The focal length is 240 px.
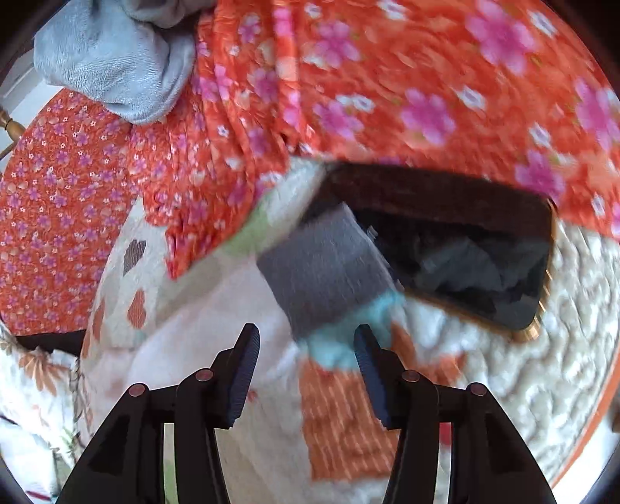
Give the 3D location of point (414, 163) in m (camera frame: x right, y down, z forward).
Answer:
(0.073, -0.070, 0.139)

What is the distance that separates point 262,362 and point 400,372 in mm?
107

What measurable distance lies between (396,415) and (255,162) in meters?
0.220

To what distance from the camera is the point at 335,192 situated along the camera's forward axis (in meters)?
0.183

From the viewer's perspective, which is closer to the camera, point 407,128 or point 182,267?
point 407,128

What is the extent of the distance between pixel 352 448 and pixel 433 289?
0.105 meters

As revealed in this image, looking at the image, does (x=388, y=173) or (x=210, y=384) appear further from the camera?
(x=388, y=173)

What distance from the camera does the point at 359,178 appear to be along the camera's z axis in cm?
17.5

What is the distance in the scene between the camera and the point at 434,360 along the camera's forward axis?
0.362 ft

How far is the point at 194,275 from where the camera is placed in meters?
0.239

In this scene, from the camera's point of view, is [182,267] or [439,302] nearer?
[439,302]

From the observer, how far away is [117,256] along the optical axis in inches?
15.47

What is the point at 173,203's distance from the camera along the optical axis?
29.1cm

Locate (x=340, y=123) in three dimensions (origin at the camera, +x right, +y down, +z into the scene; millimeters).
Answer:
(25, -102, 147)

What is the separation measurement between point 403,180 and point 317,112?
0.080 meters

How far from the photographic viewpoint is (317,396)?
0.428 ft

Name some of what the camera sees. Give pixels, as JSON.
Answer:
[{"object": "phone", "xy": [465, 248]}]

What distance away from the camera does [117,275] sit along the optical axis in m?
0.352
